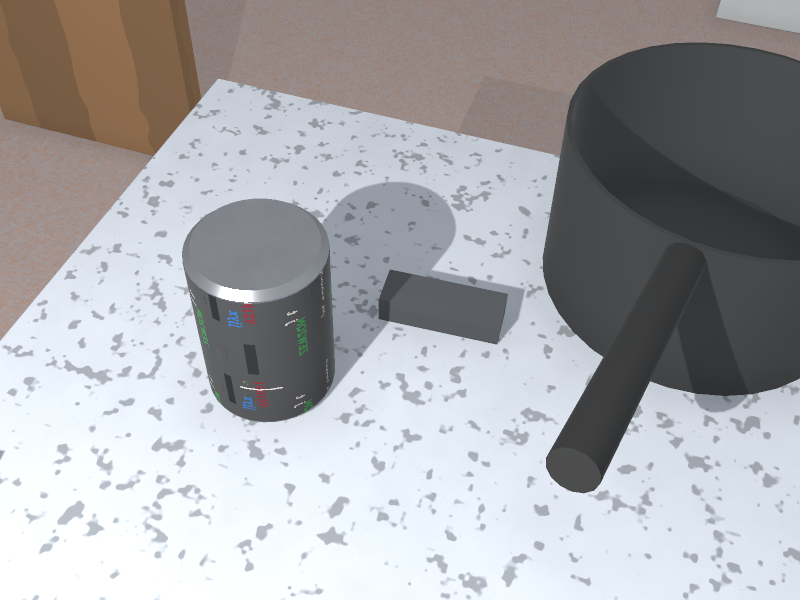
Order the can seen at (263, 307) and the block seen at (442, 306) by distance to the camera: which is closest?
can
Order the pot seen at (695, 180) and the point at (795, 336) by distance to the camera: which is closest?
point at (795, 336)
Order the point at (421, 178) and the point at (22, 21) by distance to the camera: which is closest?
point at (421, 178)
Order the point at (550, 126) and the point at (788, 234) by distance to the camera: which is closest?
point at (788, 234)
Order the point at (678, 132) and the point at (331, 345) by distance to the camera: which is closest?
point at (331, 345)
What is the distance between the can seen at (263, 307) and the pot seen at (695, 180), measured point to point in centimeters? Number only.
36.8
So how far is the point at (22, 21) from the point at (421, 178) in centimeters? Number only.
158.1
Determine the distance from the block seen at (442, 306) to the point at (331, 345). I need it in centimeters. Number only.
8.2
